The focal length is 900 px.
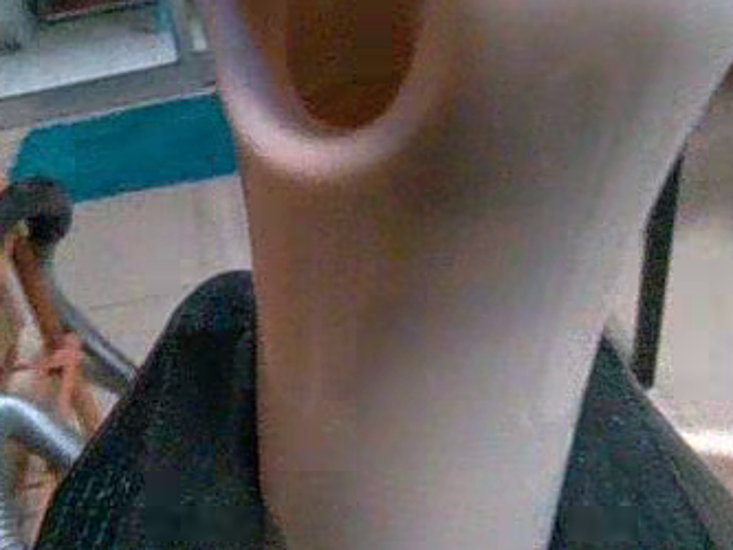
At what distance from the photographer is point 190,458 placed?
0.062 m

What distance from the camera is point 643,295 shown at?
3.175 ft

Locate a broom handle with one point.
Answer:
(463,137)

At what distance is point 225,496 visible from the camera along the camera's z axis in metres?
0.061

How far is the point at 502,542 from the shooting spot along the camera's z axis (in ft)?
0.197
